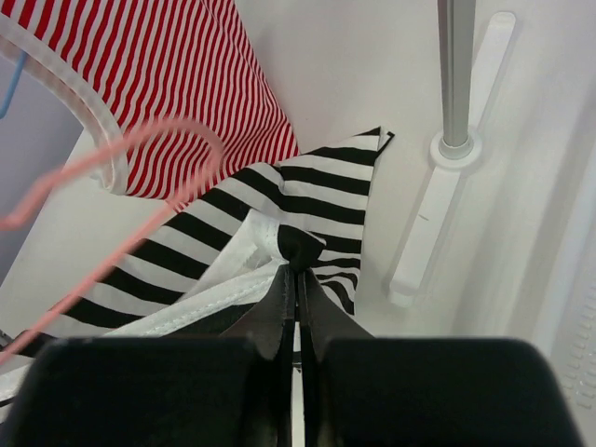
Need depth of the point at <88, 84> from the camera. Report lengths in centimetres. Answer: Approximately 25.9 centimetres
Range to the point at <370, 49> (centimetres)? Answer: Approximately 52.0 centimetres
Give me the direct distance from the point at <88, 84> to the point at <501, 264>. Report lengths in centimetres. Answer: Approximately 40.9 centimetres
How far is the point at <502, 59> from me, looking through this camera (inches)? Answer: Approximately 16.9 inches
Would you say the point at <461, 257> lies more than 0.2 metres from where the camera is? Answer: Yes
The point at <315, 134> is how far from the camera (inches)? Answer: Approximately 20.0 inches
